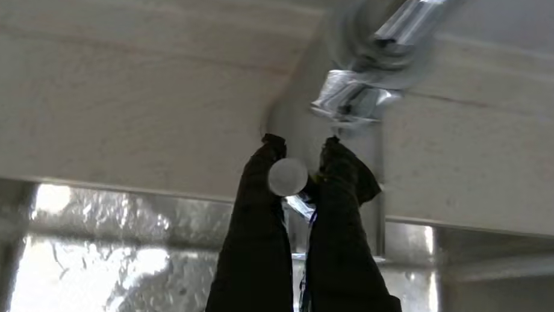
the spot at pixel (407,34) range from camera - 0.128m
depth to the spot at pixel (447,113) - 0.256m
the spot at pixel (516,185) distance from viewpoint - 0.251m
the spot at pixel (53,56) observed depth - 0.225m
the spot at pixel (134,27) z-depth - 0.235m
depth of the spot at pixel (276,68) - 0.246m
